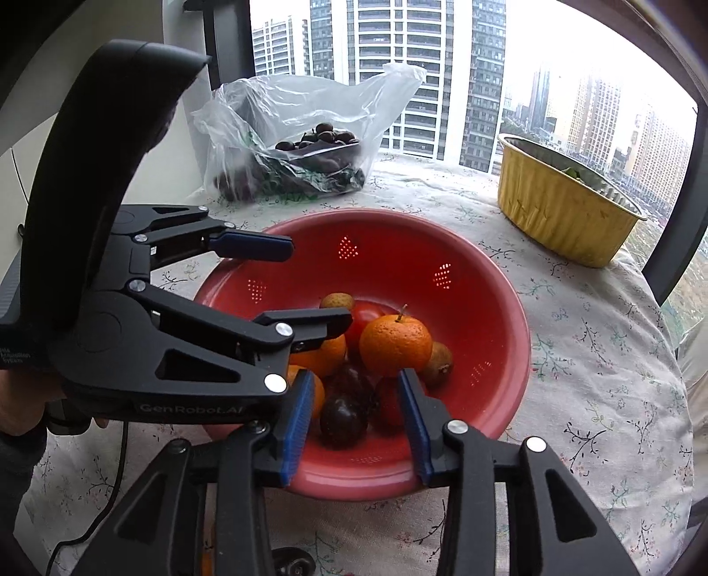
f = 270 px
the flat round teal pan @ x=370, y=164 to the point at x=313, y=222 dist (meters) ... not in frame
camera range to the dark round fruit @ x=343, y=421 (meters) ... 0.132
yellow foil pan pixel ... x=562, y=208
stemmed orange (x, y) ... x=396, y=344
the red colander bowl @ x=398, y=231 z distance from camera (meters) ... 0.201
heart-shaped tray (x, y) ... no heart-shaped tray in this image
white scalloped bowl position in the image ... not in view
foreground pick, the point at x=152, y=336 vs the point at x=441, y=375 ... point at x=152, y=336
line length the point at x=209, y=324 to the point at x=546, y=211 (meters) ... 0.333
